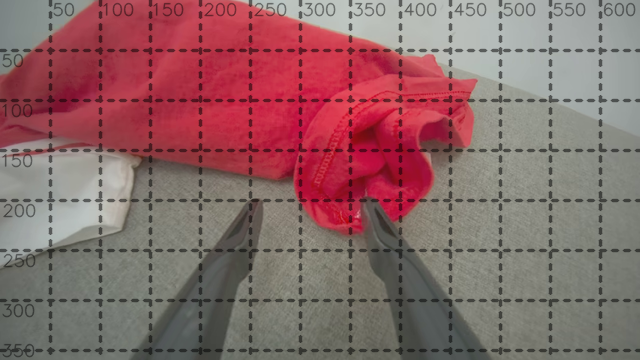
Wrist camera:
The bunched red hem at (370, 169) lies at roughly 13.0 cm from the camera.
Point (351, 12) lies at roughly 48.5 cm from the camera.
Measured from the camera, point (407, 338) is 6.3 cm away.
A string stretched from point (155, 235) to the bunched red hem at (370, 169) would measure 12.7 cm.
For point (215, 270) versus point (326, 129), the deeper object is point (326, 129).
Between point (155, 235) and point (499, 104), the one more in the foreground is point (155, 235).
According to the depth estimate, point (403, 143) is 11.8 cm from the camera.
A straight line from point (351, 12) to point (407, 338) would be 59.5 cm long.
